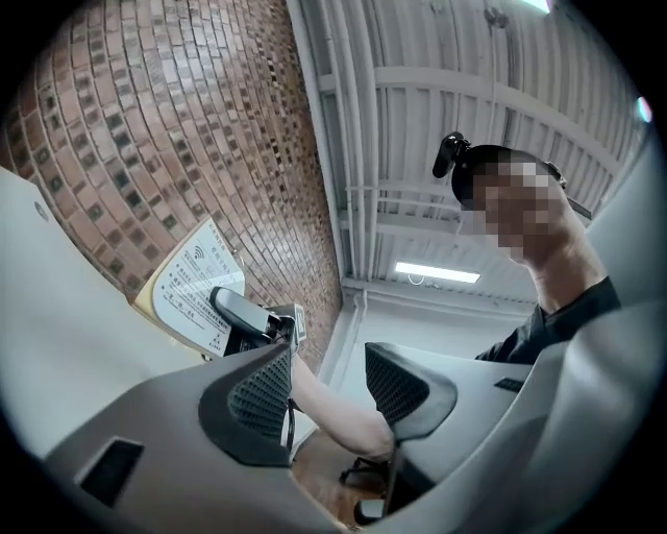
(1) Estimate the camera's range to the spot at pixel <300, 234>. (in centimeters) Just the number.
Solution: 125
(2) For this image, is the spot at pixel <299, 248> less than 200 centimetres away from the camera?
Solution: Yes
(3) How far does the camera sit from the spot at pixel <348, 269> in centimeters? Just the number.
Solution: 292
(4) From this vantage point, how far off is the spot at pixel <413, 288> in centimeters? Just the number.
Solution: 270
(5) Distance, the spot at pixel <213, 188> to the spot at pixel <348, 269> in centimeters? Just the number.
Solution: 257
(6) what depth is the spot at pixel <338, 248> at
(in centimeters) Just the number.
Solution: 221
